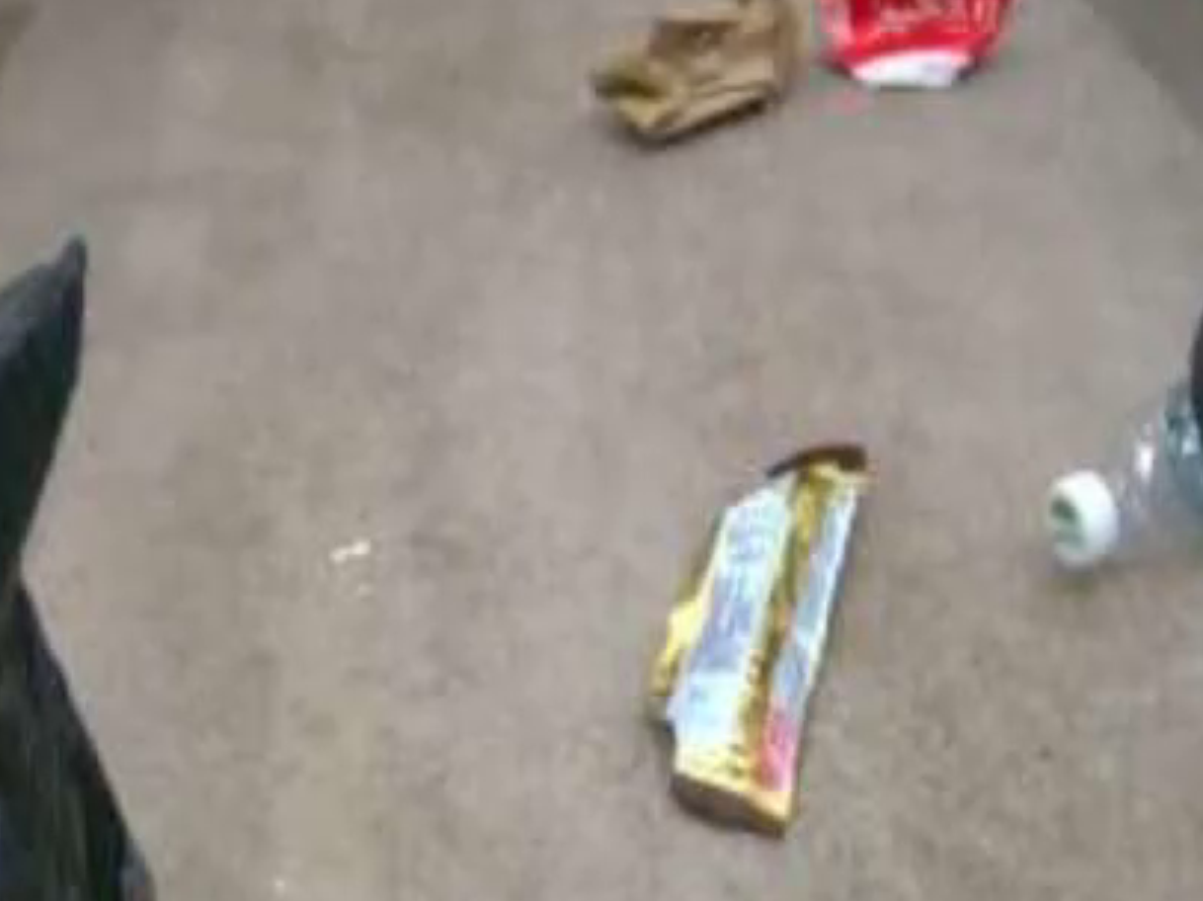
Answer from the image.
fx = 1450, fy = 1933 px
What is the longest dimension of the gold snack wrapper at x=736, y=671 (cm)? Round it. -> 18
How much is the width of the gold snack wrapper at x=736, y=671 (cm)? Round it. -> 7
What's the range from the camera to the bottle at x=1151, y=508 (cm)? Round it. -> 72
